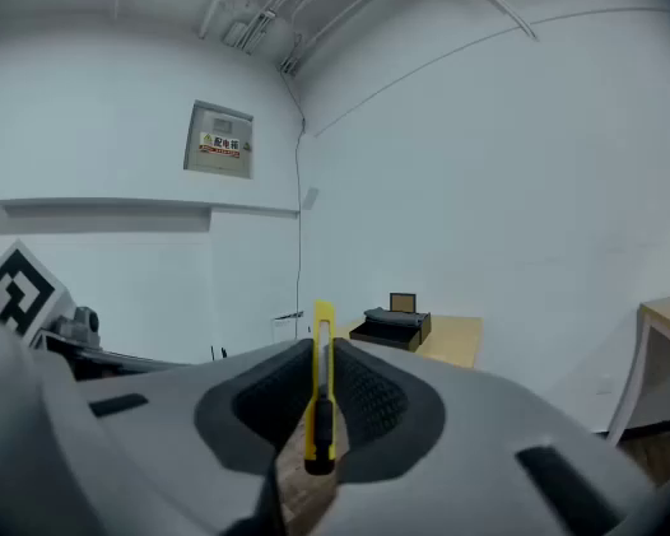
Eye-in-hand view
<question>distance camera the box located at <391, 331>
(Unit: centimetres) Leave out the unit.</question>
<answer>73.9</answer>
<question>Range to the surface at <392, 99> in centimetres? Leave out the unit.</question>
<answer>89.3</answer>
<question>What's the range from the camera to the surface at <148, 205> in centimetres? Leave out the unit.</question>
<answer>77.7</answer>
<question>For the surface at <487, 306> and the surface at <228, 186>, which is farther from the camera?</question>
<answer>surface at <228, 186></answer>
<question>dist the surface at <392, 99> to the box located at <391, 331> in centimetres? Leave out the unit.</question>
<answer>127.5</answer>
